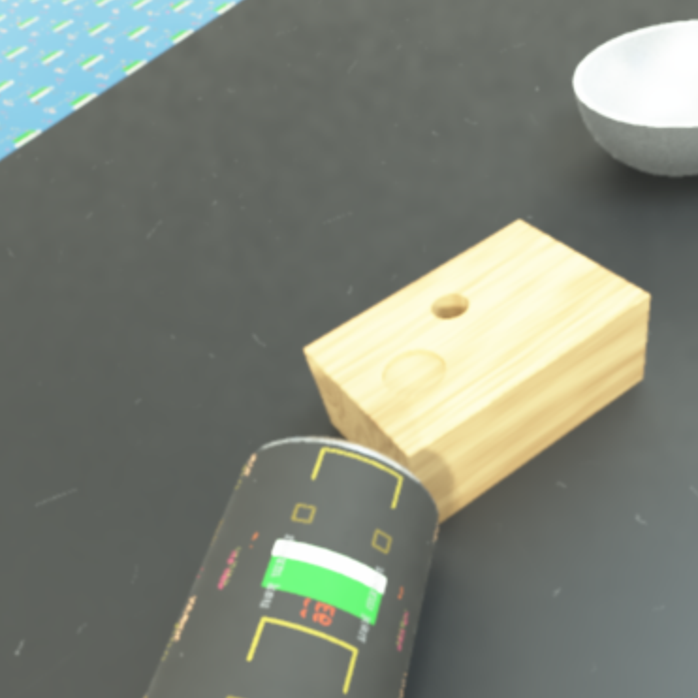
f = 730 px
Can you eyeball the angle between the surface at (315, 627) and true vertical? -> About 61°.
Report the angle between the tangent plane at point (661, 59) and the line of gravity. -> About 21°.
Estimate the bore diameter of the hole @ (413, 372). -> About 26 mm.
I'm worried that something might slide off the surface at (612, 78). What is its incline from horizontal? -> About 68°.
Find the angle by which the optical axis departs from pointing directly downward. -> About 49°.
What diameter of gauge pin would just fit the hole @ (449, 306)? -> About 17 mm.
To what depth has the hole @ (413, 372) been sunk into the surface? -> About 3 mm.
